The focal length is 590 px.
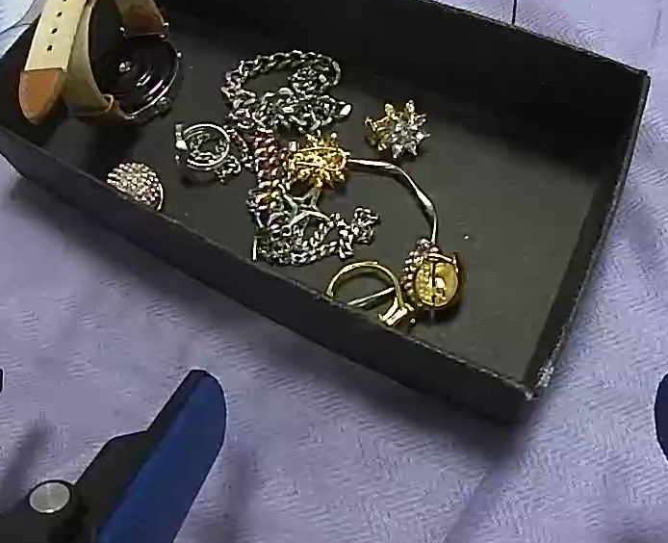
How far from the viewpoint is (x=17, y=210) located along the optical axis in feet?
0.65

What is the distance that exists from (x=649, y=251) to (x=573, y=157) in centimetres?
3.9

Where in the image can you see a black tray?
(594,243)

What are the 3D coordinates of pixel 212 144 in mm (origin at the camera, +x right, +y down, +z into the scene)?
(-42, -42, 197)

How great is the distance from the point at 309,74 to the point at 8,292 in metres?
0.13

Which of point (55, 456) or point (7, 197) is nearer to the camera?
point (55, 456)

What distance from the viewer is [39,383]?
0.560 feet

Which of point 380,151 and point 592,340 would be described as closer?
point 592,340

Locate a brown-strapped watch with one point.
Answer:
(93,50)

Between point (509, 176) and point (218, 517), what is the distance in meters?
0.13

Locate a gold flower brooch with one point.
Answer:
[320,161]

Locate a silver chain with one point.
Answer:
[286,98]

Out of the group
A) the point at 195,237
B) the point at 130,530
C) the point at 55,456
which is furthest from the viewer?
the point at 55,456

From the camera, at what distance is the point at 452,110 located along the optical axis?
187 millimetres

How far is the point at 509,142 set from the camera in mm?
180

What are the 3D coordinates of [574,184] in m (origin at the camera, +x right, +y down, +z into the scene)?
(0.074, -0.027, 0.172)

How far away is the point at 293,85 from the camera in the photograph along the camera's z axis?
19.6cm

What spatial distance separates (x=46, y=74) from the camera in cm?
15.3

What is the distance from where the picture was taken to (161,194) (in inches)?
7.47

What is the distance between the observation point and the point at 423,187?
0.18 metres

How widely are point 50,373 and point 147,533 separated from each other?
0.361 feet
